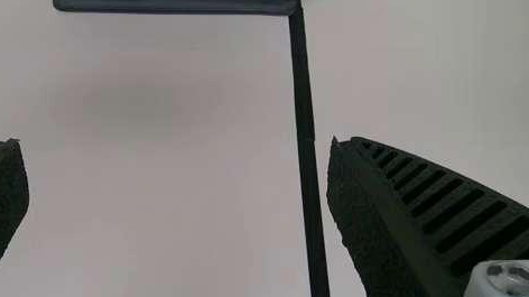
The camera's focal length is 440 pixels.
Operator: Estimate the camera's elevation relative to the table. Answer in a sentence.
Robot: The camera is 0.429 m above the table.
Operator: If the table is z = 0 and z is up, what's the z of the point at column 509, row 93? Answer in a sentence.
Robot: Measured up from the table, the point at column 509, row 93 is at 0.000 m.
